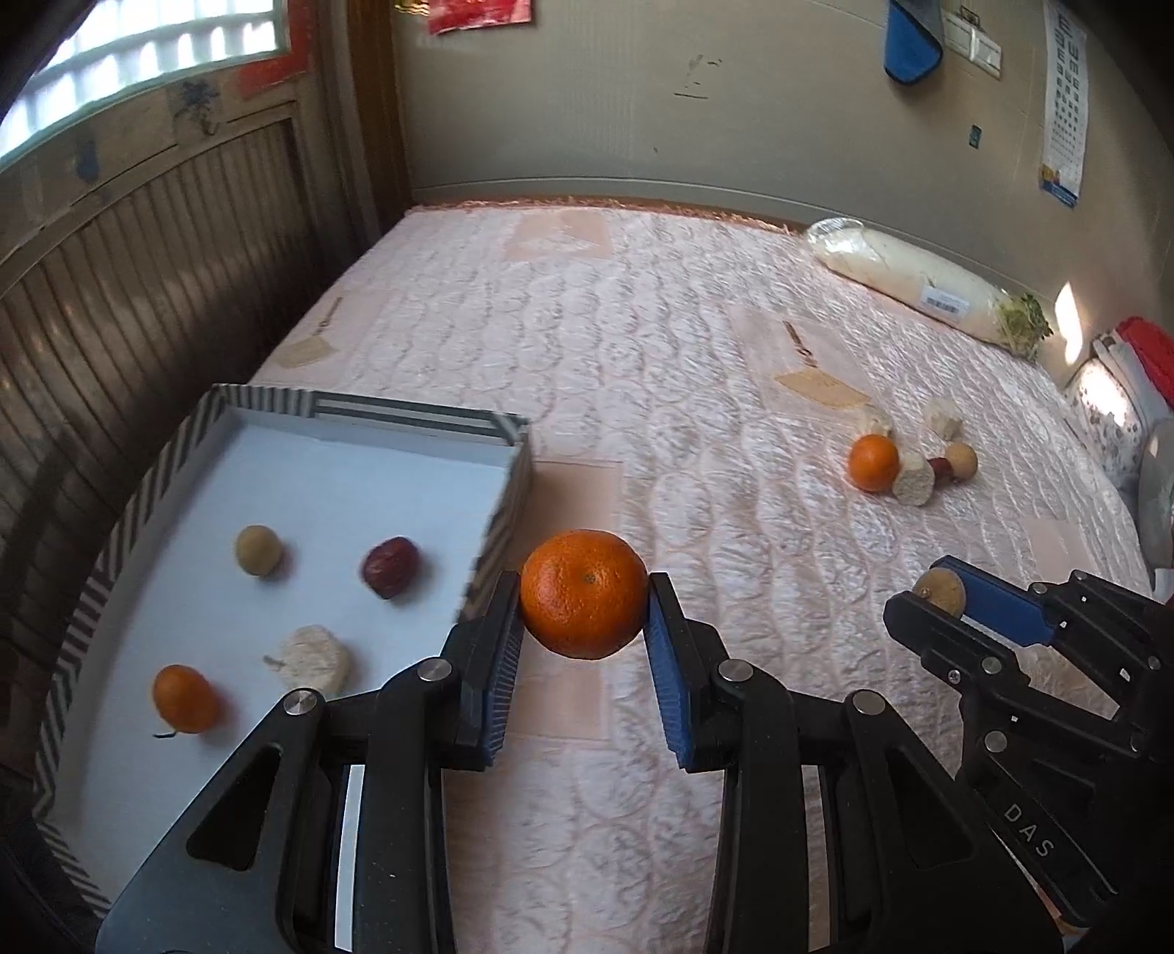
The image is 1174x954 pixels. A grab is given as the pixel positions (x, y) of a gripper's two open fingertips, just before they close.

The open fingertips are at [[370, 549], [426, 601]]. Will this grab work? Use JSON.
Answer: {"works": true}

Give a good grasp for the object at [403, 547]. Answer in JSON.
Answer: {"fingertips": [[367, 635], [423, 519]]}

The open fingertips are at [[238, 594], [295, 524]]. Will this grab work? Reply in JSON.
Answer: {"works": true}

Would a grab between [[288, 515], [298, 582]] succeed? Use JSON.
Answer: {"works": false, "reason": "slips"}

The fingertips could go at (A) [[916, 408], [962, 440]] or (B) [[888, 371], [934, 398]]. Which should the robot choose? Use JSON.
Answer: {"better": "A", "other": "misses"}

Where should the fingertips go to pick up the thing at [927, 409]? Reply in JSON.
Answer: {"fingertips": [[917, 415], [961, 428]]}

